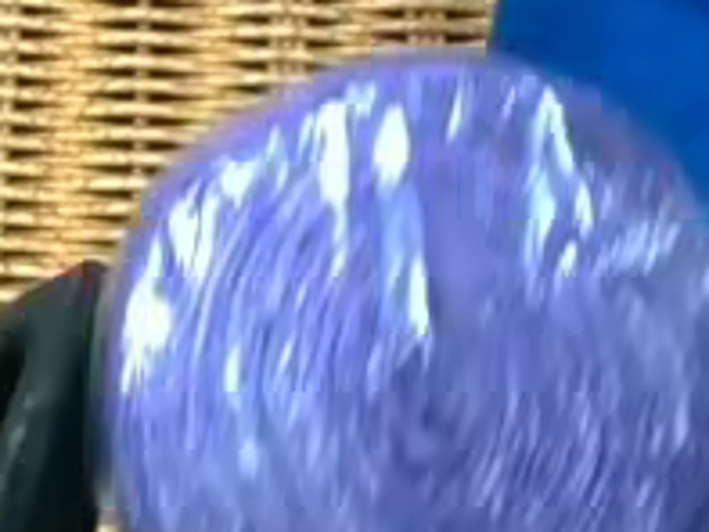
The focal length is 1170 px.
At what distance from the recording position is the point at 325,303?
10.5cm

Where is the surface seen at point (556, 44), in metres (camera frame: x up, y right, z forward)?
(0.039, 0.036, 0.212)

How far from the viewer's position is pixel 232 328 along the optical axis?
4.18 inches

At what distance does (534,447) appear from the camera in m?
0.10

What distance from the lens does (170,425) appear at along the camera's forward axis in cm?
10.6

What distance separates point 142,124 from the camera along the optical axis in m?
0.24

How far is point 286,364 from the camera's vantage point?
10.5 centimetres

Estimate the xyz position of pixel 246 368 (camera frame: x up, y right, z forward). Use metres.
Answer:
(-0.009, -0.010, 0.105)

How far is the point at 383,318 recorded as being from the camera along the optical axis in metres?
0.10

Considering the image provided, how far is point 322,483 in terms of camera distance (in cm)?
10.3

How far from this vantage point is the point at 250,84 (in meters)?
0.24
